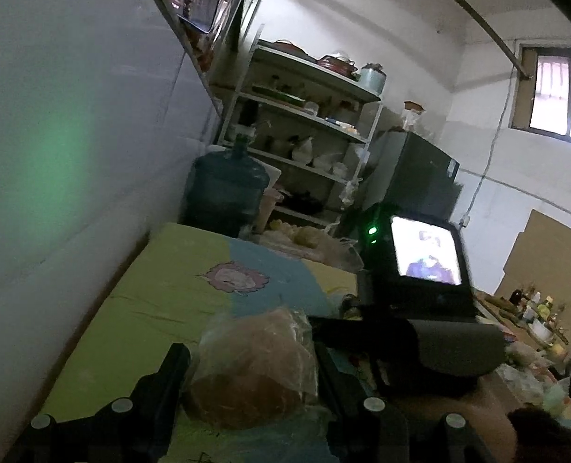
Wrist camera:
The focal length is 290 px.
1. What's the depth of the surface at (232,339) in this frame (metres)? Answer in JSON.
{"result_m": 0.089}
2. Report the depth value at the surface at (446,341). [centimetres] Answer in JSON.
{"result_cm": 11.7}
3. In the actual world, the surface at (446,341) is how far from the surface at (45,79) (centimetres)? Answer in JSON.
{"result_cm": 22.1}
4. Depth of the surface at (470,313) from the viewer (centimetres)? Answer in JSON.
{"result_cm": 15.8}
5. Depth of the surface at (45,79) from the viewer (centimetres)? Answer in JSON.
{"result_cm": 7.9}
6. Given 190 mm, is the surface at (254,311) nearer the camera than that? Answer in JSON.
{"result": false}
